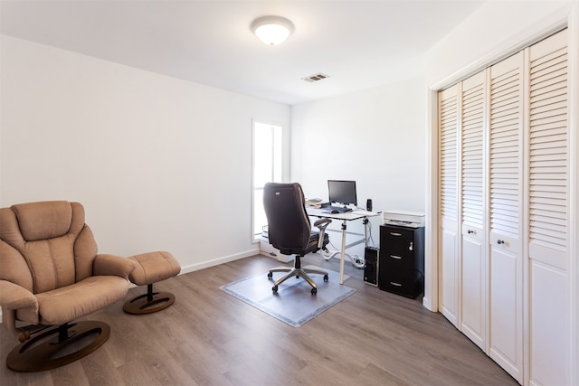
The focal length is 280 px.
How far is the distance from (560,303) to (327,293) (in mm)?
2002

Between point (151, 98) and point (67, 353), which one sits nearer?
point (67, 353)

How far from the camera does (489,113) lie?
1990 mm

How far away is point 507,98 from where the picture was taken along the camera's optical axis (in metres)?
1.83

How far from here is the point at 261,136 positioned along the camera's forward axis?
486 cm

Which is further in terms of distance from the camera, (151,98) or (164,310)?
(151,98)

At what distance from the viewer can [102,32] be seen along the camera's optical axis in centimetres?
240

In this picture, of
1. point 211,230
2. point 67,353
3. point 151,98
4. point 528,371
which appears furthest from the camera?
point 211,230

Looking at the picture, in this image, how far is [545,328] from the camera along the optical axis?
1.57 meters

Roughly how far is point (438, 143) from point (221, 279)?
115 inches

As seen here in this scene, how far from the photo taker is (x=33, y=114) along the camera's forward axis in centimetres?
261

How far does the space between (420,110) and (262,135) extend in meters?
2.54

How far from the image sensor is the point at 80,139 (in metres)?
2.88

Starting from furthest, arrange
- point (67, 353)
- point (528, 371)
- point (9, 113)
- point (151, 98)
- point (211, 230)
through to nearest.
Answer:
point (211, 230), point (151, 98), point (9, 113), point (67, 353), point (528, 371)

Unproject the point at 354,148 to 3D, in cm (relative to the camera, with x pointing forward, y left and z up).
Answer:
(423, -99, 68)

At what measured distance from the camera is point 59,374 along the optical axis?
6.03 ft

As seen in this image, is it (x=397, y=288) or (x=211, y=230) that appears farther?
(x=211, y=230)

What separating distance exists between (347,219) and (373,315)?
3.42 ft

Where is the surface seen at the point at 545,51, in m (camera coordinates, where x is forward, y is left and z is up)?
(1.56, -1.45, 0.80)

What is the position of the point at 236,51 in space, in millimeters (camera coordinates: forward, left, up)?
(2793, 536, 1428)

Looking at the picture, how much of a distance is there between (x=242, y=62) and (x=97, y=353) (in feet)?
9.78

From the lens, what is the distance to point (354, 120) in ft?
13.8

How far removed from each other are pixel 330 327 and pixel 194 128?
298 cm
